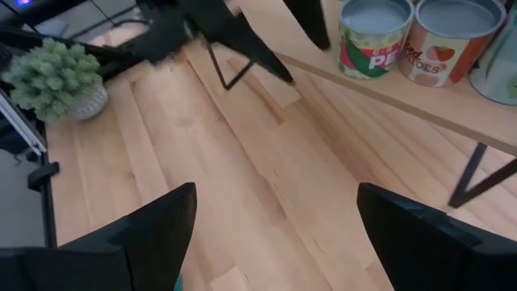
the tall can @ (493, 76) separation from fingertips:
23.9 cm
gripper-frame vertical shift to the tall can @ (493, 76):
3.4 cm up
